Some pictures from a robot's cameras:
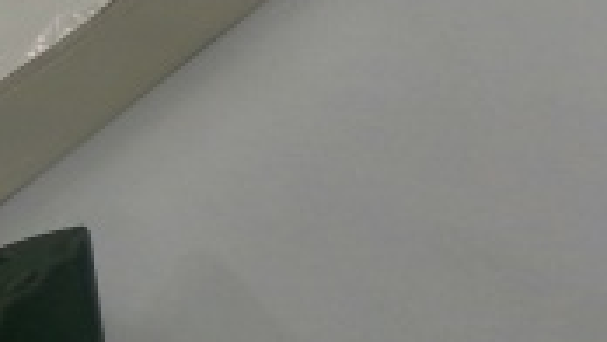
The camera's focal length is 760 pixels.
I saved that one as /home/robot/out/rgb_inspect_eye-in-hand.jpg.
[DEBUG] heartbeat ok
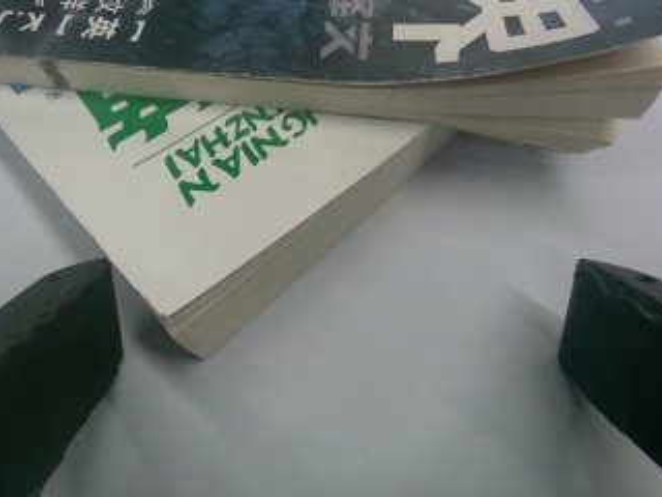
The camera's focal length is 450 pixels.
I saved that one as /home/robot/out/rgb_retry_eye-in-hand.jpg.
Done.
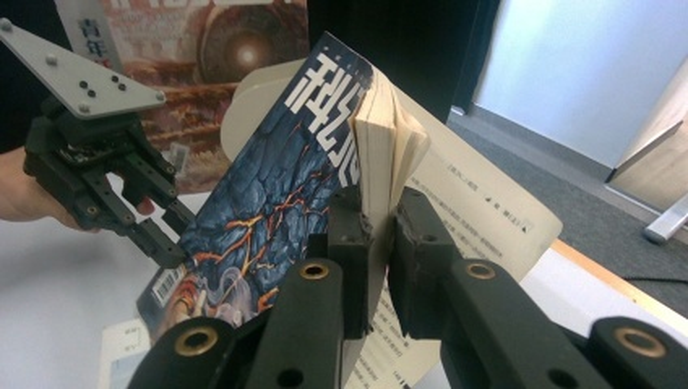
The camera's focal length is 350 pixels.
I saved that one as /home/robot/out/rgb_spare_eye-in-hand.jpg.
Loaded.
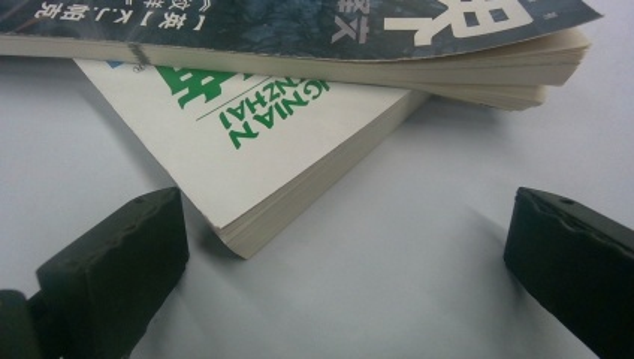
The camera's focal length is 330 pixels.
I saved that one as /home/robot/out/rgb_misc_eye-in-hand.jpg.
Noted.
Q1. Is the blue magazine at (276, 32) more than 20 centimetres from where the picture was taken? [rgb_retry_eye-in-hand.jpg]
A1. No.

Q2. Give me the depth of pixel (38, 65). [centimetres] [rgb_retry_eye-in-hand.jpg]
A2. Somewhere near 9.5 centimetres.

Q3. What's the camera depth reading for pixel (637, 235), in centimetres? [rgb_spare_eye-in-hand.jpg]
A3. 132.6 centimetres.

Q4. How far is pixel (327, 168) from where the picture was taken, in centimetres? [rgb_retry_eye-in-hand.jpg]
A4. It's about 9.4 centimetres away.

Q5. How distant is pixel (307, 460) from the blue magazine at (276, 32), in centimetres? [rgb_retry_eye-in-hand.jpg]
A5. Looks like 9.1 centimetres.

